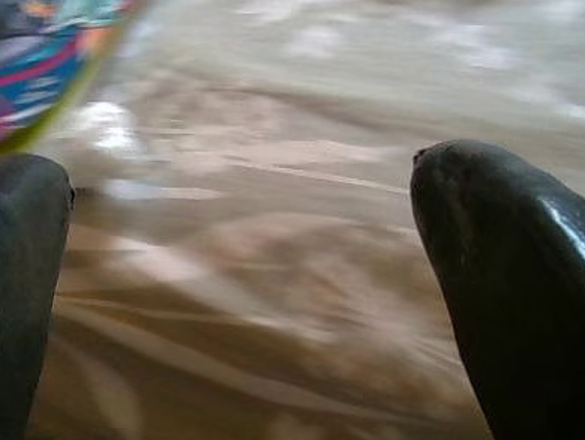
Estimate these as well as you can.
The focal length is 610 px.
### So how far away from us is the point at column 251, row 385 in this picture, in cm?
roughly 26.1cm

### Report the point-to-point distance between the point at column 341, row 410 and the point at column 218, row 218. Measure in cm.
roughly 10.0cm

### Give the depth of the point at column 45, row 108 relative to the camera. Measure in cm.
roughly 25.8cm

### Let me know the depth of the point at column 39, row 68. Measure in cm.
roughly 27.8cm

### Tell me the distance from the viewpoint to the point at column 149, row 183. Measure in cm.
roughly 26.5cm

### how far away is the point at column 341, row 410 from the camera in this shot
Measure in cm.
roughly 26.2cm

